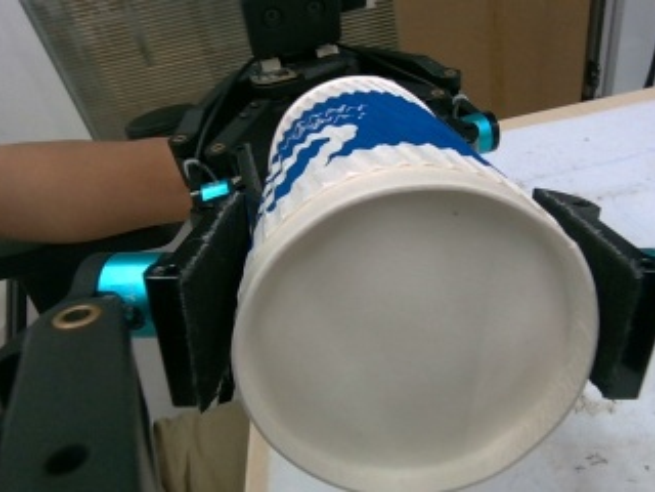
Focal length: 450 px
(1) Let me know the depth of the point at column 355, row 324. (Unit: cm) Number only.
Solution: 7.2
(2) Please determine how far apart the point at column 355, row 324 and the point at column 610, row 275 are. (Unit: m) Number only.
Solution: 0.045
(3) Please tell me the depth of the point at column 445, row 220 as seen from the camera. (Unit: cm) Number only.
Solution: 6.5
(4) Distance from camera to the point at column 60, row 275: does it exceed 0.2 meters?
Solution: Yes.
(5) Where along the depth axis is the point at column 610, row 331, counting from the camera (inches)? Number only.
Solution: 2.9
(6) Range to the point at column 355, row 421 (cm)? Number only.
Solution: 7.8
